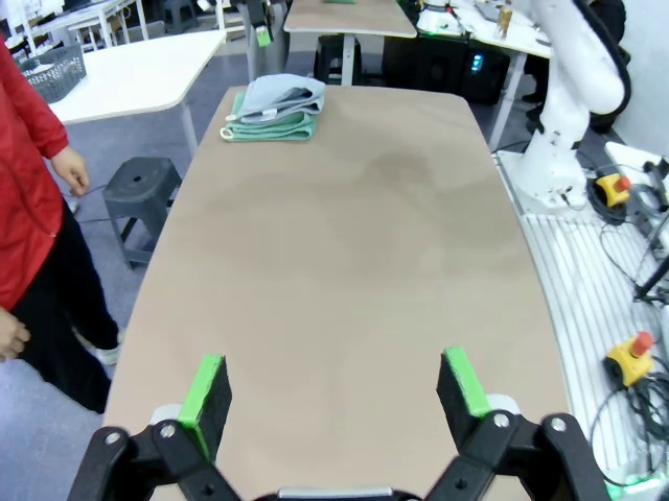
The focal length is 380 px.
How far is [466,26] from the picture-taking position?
1600 millimetres

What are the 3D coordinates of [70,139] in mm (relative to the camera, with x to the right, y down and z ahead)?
(-1969, -887, 2275)

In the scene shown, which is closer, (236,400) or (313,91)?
(236,400)

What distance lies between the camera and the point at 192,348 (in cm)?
45.4

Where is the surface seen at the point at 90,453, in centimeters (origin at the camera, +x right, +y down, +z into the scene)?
(-6.5, 5.3, 7.7)

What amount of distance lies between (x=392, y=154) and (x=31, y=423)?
1.67 metres

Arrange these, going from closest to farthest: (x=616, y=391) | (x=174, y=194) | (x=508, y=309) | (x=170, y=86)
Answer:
(x=508, y=309) < (x=616, y=391) < (x=170, y=86) < (x=174, y=194)

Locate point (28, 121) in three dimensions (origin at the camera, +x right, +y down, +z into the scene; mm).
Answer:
(-611, -273, 550)

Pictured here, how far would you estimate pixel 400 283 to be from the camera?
52.4 cm

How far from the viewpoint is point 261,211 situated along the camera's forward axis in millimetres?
604

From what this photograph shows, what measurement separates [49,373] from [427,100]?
114.2 centimetres

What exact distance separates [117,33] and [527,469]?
4793mm

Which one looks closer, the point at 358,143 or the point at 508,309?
the point at 508,309

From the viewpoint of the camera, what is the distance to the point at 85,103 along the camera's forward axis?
89.2cm

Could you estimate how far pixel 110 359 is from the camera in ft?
4.05

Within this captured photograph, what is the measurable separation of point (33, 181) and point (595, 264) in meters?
1.22

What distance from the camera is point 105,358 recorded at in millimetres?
1211

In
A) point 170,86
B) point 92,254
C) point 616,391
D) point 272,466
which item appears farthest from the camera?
point 92,254

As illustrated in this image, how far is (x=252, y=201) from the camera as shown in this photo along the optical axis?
2.031ft

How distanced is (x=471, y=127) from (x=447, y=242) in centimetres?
36.9

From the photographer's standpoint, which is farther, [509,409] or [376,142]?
[376,142]

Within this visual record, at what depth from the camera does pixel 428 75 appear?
2000 millimetres

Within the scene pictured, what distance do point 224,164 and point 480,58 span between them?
2372 mm
